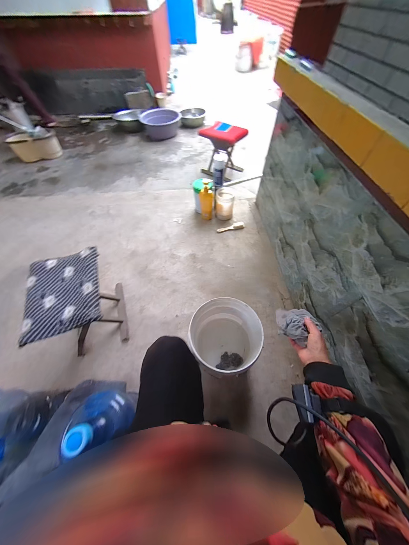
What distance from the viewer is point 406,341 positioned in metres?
0.438

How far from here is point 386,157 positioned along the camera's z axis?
37.7cm

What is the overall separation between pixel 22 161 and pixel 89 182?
0.858 m

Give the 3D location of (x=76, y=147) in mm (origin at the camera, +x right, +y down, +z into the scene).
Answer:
(-1328, -1299, 1939)

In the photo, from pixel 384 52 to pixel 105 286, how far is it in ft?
4.128

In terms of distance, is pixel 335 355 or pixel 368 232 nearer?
pixel 368 232

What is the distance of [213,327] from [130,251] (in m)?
0.705

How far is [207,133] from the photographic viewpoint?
1444mm

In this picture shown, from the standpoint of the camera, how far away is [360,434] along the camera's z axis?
297 millimetres

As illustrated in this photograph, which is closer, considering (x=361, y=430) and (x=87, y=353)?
(x=361, y=430)

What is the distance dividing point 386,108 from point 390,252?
0.324 m

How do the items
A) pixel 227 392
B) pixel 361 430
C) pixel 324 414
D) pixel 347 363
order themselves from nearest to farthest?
pixel 361 430
pixel 324 414
pixel 347 363
pixel 227 392

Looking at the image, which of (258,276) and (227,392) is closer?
(227,392)

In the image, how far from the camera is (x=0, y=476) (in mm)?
622

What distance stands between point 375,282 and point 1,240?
5.897ft

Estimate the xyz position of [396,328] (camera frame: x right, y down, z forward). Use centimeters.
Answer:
(47.2, 13.9, 45.8)

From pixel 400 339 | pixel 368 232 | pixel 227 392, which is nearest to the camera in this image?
pixel 400 339

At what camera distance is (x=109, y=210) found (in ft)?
4.558

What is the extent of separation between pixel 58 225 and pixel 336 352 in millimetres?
1685

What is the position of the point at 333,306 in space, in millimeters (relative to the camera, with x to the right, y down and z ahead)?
(463, 122, 668)

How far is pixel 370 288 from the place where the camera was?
520mm

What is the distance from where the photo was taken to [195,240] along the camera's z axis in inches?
47.77

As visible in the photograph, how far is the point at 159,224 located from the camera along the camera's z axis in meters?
1.291
